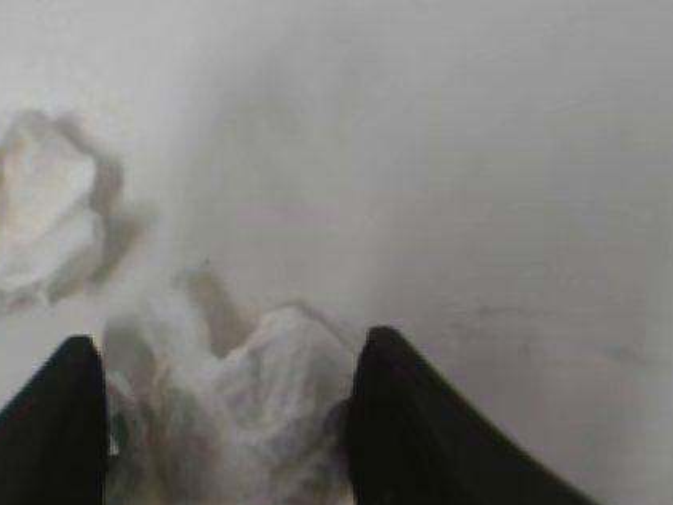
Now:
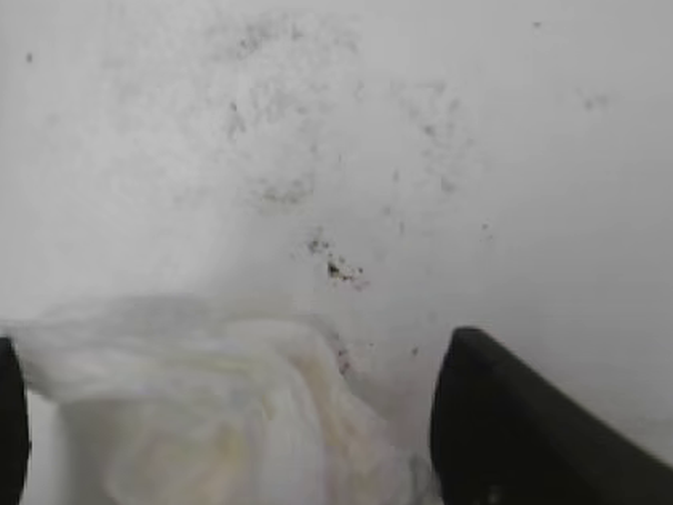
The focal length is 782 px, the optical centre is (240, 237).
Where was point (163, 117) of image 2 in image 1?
out of view
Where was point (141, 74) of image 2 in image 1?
out of view
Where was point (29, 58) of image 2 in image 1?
out of view
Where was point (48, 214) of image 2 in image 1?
out of view
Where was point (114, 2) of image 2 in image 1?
out of view
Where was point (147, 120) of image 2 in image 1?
out of view
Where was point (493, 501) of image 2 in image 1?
on the gripper
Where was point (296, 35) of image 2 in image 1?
out of view
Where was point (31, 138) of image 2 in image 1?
out of view
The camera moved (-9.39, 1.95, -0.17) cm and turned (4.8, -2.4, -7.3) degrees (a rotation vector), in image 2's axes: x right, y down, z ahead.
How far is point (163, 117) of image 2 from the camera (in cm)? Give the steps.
Match in image 1: out of view, so can't triangulate
Depth by eye ≈ 14.1 cm
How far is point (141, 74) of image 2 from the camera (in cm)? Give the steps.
Match in image 1: out of view, so can't triangulate
Depth by eye ≈ 14.1 cm
